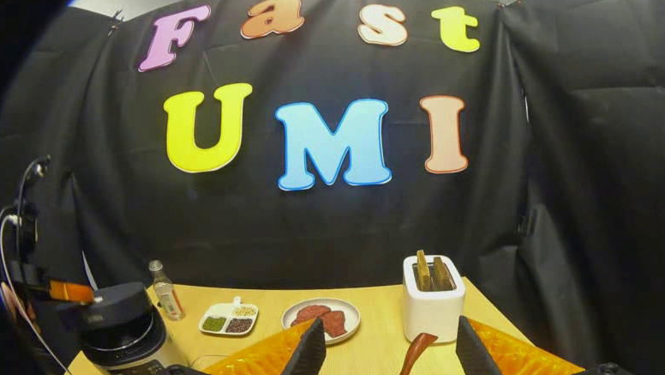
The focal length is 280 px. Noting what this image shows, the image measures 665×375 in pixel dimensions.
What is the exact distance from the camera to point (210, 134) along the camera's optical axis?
2.656 ft

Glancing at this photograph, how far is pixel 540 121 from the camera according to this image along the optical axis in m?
0.77

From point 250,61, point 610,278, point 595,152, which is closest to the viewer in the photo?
point 610,278

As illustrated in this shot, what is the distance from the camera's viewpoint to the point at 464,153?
87.6cm

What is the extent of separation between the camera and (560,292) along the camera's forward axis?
1.947 feet

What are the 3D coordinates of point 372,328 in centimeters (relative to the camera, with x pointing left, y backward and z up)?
(-8.0, -57.2, -37.9)

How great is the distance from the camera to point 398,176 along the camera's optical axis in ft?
2.83

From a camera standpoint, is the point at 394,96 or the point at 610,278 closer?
the point at 610,278

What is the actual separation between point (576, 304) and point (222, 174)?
123.6 centimetres

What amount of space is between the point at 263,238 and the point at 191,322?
0.39 meters

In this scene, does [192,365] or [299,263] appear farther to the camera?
[299,263]

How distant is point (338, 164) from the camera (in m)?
0.85

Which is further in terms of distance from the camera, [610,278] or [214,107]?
[214,107]

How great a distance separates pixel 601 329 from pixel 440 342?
1.868 feet

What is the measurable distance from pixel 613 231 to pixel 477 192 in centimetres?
50.8

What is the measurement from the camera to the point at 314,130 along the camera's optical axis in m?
0.83

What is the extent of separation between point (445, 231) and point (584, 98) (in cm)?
73.2

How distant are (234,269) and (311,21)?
39.08 inches

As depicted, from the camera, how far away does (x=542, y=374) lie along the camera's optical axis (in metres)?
0.05

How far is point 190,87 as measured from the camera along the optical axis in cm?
78.8

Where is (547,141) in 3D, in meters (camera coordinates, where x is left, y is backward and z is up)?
(-0.739, -0.738, 0.208)

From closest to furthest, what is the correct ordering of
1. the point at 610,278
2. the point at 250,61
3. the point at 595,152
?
1. the point at 610,278
2. the point at 595,152
3. the point at 250,61

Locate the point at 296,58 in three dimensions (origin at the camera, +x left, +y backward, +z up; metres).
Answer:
(0.139, -0.813, 0.479)
